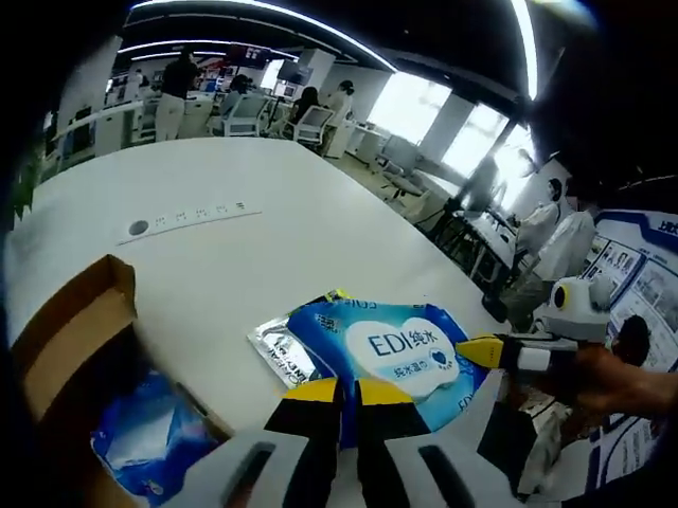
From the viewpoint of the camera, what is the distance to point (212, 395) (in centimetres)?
16.7

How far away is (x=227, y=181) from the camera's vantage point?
44.0cm

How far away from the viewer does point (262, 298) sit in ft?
0.906

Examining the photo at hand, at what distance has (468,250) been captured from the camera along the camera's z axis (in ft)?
5.960

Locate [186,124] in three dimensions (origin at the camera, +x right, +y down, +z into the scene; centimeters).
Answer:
(-179.8, -167.4, 154.2)

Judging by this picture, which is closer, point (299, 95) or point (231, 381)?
point (231, 381)

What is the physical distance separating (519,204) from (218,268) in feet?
13.675

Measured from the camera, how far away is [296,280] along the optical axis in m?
0.323

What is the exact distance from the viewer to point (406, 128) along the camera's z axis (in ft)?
11.599

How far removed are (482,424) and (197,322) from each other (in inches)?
17.13

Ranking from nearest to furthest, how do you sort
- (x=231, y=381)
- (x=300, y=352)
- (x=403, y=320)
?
1. (x=403, y=320)
2. (x=231, y=381)
3. (x=300, y=352)

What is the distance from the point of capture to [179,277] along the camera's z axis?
0.236m

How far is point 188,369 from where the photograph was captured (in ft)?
0.560

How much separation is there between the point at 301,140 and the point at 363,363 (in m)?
2.827

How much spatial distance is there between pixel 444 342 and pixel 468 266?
186.1 cm

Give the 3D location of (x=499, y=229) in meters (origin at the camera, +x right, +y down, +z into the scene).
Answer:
(1.132, -0.346, 1.380)

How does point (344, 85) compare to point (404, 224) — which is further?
point (344, 85)
